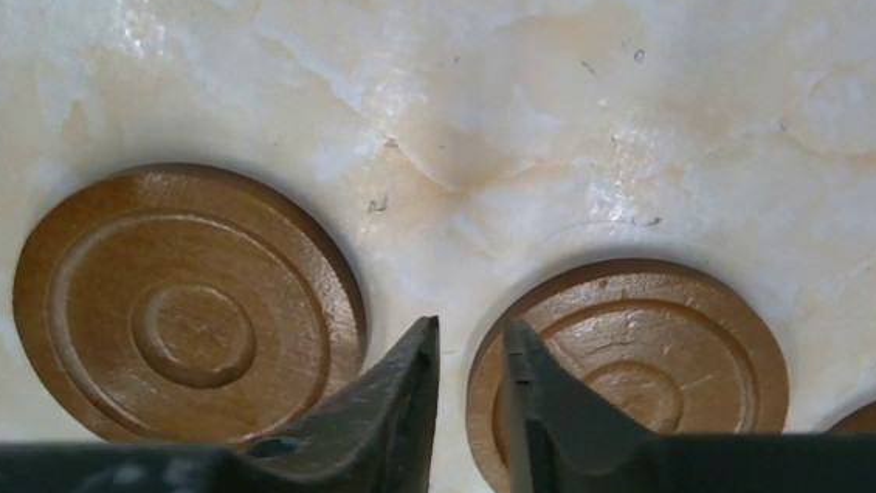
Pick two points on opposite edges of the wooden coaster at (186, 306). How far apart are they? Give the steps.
Real size ≈ 10.9 cm
Edge pixels: (14, 298), (361, 308)
Size in the image = √((361 − 14)² + (308 − 298)²) = 347 px
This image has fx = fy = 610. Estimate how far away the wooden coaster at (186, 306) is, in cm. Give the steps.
Depth = focal length × real size ÷ size in the image = 610 × 10.9 ÷ 347 = 19.2 cm
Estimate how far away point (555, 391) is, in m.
0.092
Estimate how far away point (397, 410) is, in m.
0.086
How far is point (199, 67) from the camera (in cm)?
17.3
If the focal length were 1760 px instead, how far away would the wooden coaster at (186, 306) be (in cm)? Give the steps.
Depth = focal length × real size ÷ size in the image = 1760 × 10.9 ÷ 347 = 55.3 cm
